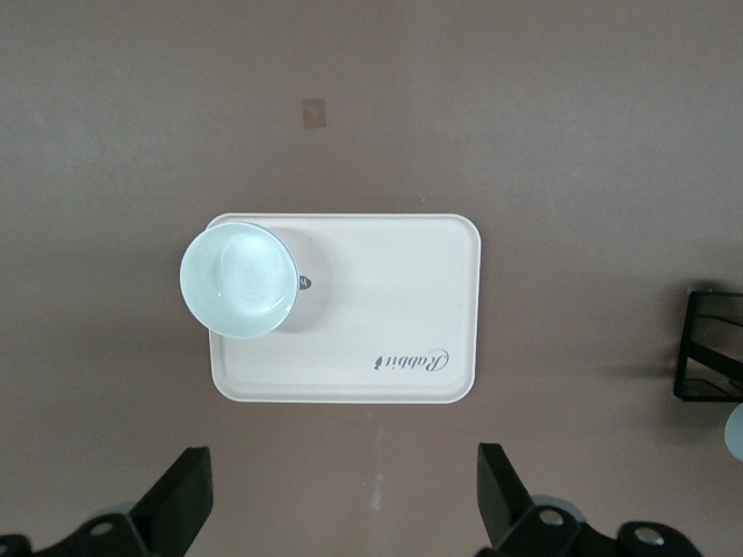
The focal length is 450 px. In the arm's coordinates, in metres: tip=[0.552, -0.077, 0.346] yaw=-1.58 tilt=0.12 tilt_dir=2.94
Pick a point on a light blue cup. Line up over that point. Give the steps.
Light blue cup: at (238, 272)
Going straight down, the gripper lands at: (373, 273)
Error right in the image ≈ -0.148 m
Error up in the image ≈ 0.007 m
Image right, in the arm's axes = (cos(yaw), sin(yaw)) = (cos(-1.58), sin(-1.58)) = (-0.009, -1.000)
Image up, in the arm's axes = (-sin(yaw), cos(yaw)) = (1.000, -0.009)
Move = error right × image right + error up × image up = -0.148 × (-0.009, -1.000) + 0.007 × (1.000, -0.009) = (0.008, 0.148) m
Target = tip + move = (0.552, -0.077) + (0.008, 0.148) = (0.560, 0.071) m
Length of the move = √(0.008² + 0.148²) = 0.148 m
Already lined up (within 0.02 m)? 0.148 ≥ 0.02, so no
